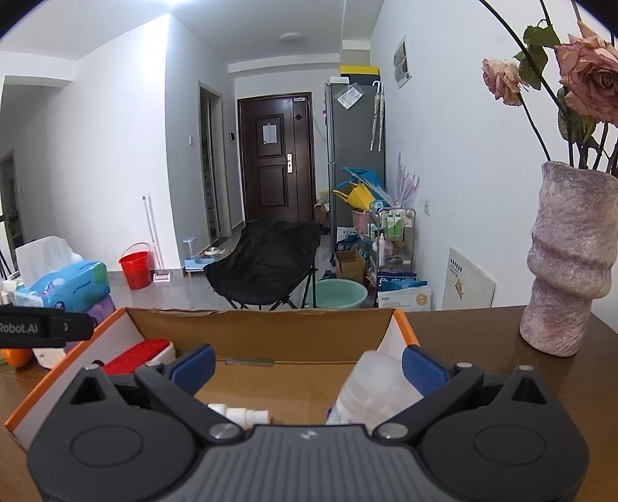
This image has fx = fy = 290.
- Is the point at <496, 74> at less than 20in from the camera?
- Yes.
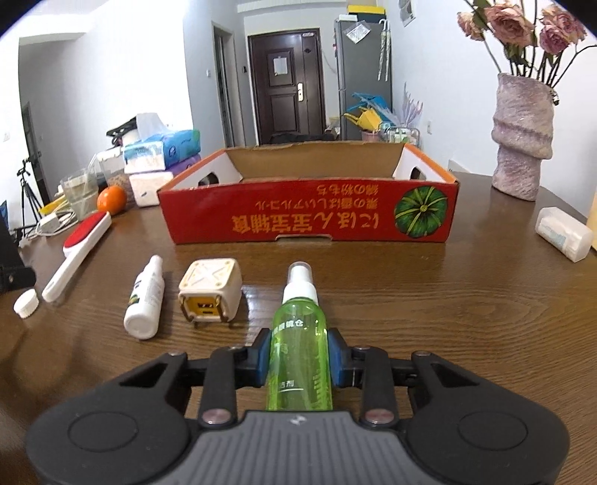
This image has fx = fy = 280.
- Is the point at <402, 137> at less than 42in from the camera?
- No.
